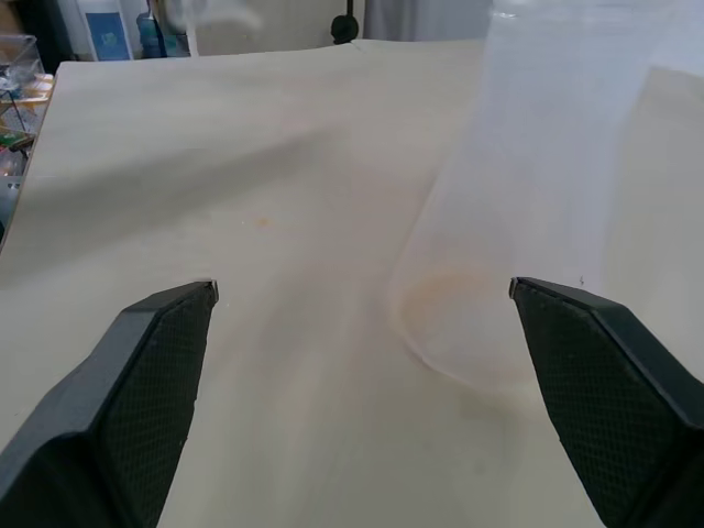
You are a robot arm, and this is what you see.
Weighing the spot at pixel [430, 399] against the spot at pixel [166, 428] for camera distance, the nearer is the spot at pixel [166, 428].
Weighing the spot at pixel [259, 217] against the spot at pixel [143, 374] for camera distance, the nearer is the spot at pixel [143, 374].
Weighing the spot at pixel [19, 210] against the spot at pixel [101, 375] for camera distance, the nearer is the spot at pixel [101, 375].
